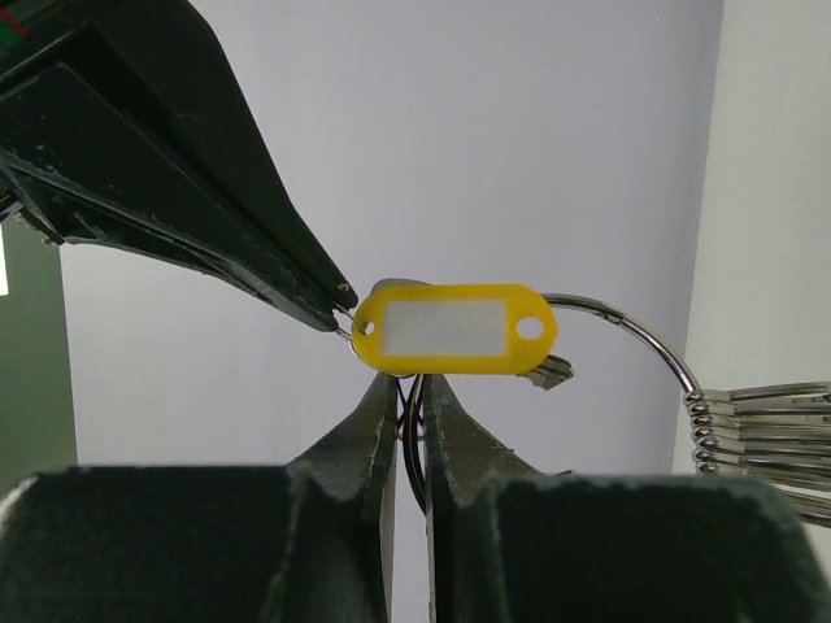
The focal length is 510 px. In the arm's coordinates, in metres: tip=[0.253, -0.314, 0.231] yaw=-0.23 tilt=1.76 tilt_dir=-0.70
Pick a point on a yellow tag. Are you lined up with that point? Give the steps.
Yellow tag: at (410, 330)
Where the gripper would land if it went straight down: right of the image
Error right in the image ≈ -0.025 m
Error up in the image ≈ -0.028 m
Image right, in the arm's axes = (cos(yaw), sin(yaw)) = (cos(-0.23), sin(-0.23)) = (0.974, -0.228)
Image up, in the arm's axes = (-sin(yaw), cos(yaw)) = (0.228, 0.974)
Move = error right × image right + error up × image up = -0.025 × (0.974, -0.228) + (-0.028) × (0.228, 0.974) = (-0.031, -0.022) m
Goal = tip + move = (0.253, -0.314) + (-0.031, -0.022) = (0.222, -0.336) m
Length of the move = √((-0.031)² + (-0.022)²) = 0.038 m
Lined up (within 0.02 m)? 0.038 ≥ 0.02, so no
